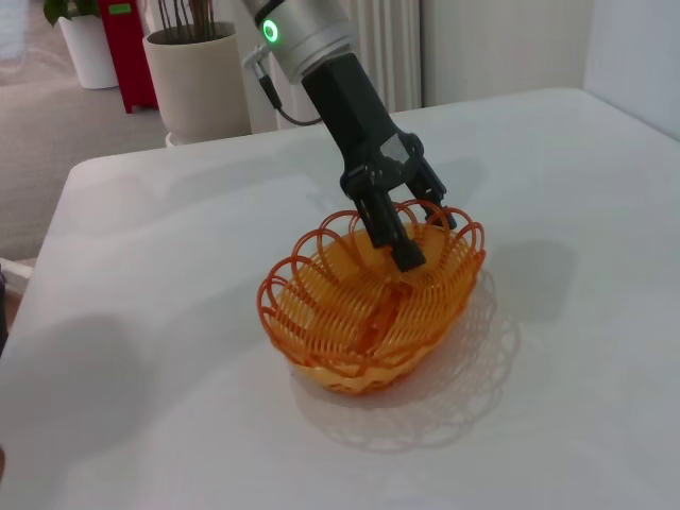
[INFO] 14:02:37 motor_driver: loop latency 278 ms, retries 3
(1) Give me the range from the camera to the large plant pot @ (196, 63). Measure in cm. Round it. Digits only.
Solution: 152
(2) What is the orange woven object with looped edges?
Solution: It is a basket.
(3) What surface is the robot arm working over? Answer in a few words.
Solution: A white tabletop
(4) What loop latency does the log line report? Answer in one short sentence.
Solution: The loop latency is 278 ms.
(5) depth from camera for point (141, 164)
Measure in cm. Round it. Digits only.
Solution: 67
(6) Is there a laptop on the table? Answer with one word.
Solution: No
